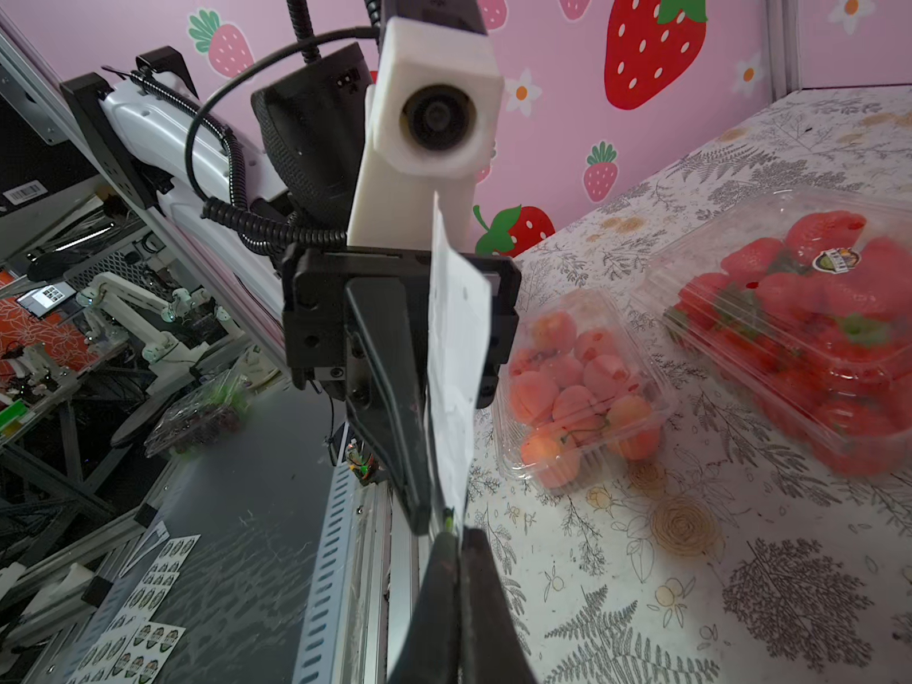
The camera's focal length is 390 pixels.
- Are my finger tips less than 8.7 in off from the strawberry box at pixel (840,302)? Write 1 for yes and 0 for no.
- 0
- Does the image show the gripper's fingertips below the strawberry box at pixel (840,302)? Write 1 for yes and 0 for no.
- 1
